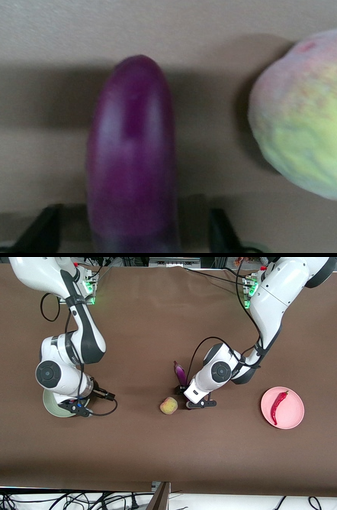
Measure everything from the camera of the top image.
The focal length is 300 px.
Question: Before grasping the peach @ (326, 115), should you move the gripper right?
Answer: yes

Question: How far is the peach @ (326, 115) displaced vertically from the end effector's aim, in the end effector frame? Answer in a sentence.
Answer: That's 64 millimetres up, gripper frame.

